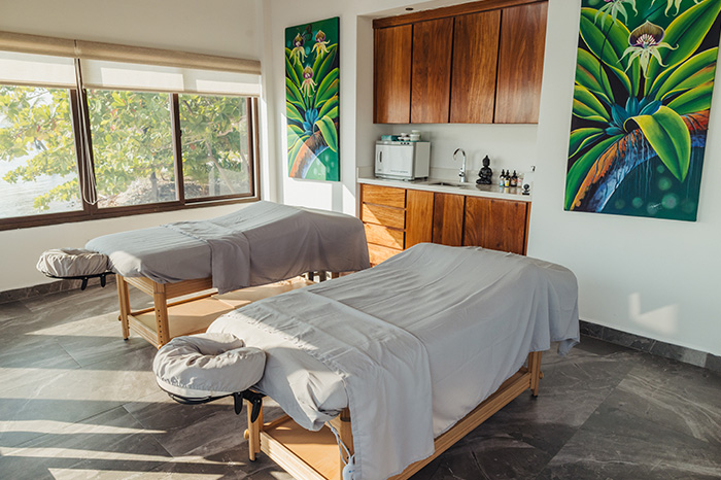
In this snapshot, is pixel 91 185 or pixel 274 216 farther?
pixel 91 185

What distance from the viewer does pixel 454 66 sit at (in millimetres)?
4164

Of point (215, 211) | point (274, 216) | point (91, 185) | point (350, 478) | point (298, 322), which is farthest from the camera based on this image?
point (215, 211)

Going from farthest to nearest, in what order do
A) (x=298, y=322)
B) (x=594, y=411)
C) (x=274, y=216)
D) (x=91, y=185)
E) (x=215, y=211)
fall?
1. (x=215, y=211)
2. (x=91, y=185)
3. (x=274, y=216)
4. (x=594, y=411)
5. (x=298, y=322)

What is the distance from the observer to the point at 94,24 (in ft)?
13.9

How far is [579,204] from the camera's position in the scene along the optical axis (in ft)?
10.9

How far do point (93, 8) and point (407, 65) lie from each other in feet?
9.05

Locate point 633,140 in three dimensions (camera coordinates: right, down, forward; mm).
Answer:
(1689, -614, 3045)

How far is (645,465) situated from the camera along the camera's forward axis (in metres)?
2.12

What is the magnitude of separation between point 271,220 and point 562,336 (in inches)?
83.3

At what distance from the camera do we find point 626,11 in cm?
298

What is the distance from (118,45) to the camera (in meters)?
4.35

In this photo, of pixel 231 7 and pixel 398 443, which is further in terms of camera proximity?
pixel 231 7

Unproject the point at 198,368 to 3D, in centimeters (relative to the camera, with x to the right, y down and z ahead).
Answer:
(-54, 43, 164)

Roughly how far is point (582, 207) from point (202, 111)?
3.78 m

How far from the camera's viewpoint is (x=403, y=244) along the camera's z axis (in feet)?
15.0

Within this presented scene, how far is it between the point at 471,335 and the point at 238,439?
1.19m

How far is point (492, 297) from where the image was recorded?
2.18 meters

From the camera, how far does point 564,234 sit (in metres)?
3.46

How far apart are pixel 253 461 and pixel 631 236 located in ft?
8.62

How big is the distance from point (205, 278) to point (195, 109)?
2.54 m

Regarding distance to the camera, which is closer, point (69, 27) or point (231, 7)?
point (69, 27)

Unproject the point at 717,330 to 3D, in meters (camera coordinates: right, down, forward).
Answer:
(2.12, 0.54, 2.93)
